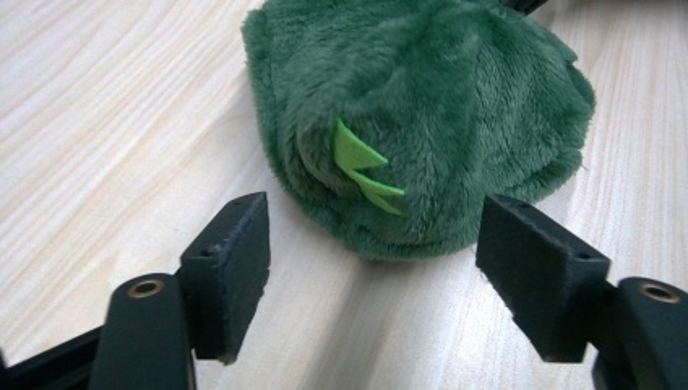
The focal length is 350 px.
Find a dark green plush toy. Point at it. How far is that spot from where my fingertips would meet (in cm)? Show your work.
Where the fingertips would meet: pixel (374, 218), depth: about 11.4 cm
Dark green plush toy: pixel (424, 95), depth: about 11.2 cm
Forward = object depth - fingertip depth = 11.2 - 11.4 = -0.2 cm
Right of the fingertips: about 1.6 cm
Down from the fingertips: about -3.9 cm
Total distance = sqrt(forward^2 + right^2 + down^2) = sqrt((-0.2)^2 + 1.6^2 + (-3.9)^2) = 4.2 cm
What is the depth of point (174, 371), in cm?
4.8
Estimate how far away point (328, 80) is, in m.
0.112
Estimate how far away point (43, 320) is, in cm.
14.6
